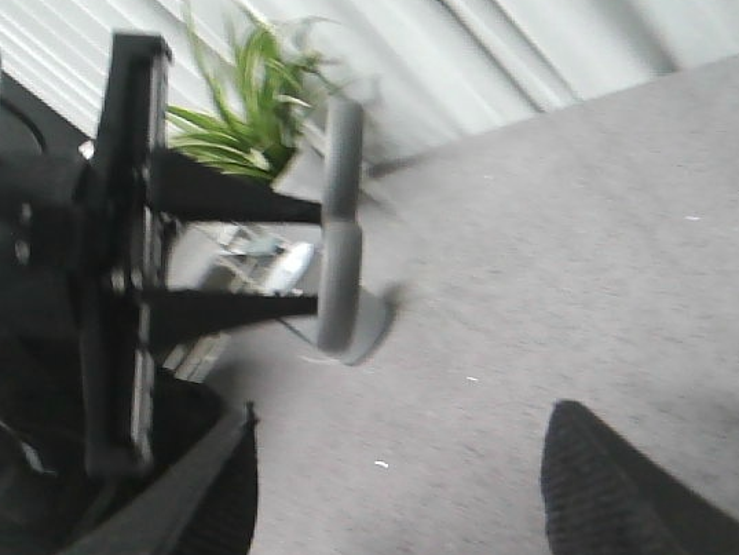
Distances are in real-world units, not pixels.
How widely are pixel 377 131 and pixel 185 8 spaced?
1.207 feet

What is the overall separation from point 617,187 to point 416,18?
1.158 ft

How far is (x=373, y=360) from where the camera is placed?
763mm

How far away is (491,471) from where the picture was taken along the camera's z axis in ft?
1.645

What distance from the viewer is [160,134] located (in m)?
0.268

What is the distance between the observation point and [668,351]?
0.444m

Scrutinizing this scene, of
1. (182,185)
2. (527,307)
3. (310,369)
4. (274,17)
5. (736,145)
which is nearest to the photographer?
(182,185)

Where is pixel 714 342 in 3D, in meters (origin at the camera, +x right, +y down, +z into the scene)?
(0.219, 0.041, 0.420)

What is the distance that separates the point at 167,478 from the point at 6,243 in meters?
0.176

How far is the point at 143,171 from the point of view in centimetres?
25.9

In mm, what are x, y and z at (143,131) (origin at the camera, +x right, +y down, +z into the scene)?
(-86, -56, 263)

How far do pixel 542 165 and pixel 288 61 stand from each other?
466 mm

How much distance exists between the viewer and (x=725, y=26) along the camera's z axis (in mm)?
579

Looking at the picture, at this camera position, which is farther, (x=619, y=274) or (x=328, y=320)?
(x=619, y=274)

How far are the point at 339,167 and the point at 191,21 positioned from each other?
1044mm

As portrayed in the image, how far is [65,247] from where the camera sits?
0.234m

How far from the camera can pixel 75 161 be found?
0.810 ft

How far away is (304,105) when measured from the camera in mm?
1066

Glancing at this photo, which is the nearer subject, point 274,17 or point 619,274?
point 619,274

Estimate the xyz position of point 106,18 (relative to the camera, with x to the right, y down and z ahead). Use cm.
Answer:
(-50.1, -49.4, 132.2)

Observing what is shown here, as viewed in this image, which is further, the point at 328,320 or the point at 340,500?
the point at 340,500

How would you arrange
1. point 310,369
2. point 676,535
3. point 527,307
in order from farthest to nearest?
point 310,369 > point 527,307 > point 676,535

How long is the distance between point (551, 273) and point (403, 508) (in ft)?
0.795
